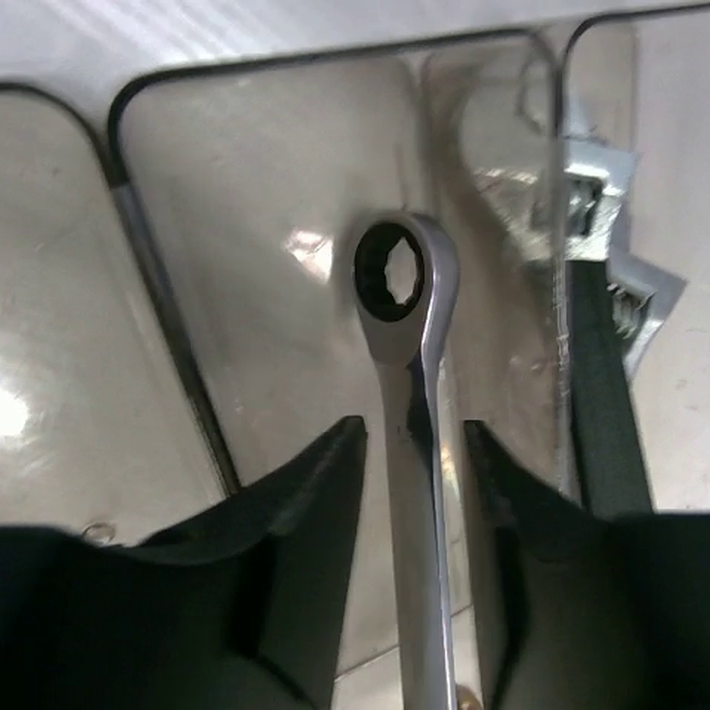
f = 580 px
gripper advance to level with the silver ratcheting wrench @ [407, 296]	2.5 centimeters
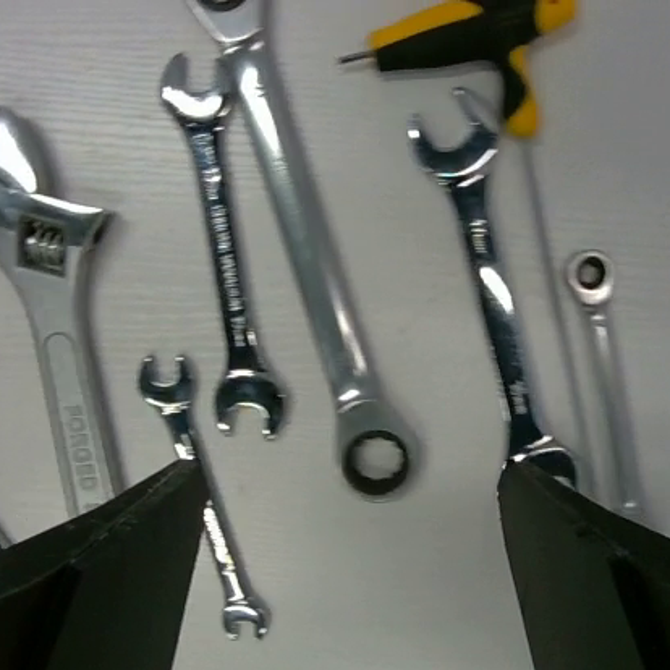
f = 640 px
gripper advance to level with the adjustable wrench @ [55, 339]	10.7 centimeters
